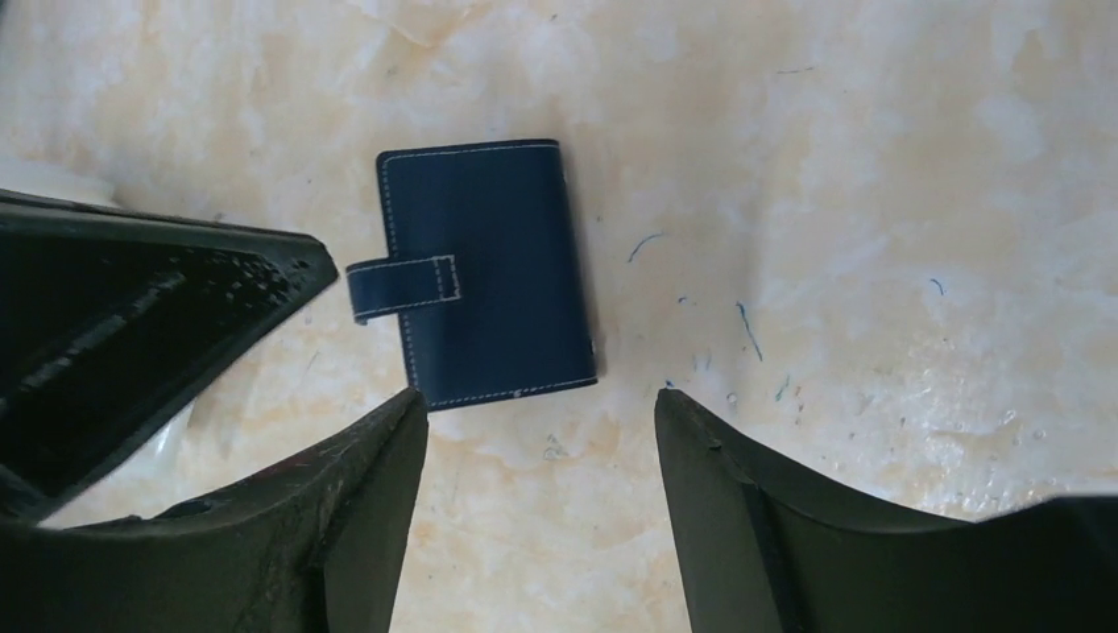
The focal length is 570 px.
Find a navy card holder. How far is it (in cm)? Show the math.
Pixel: (479, 282)
Edges: (443, 148), (484, 402)
Size in pixels = √((484 − 443)² + (402 − 148)²) = 257 px
Actual size ≈ 10.6 cm
Distance = focal length × actual size / size in pixels = 570 × 10.6 / 257 = 23.5 cm
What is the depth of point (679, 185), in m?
0.233
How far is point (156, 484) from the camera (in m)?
0.366
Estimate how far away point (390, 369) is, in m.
0.291
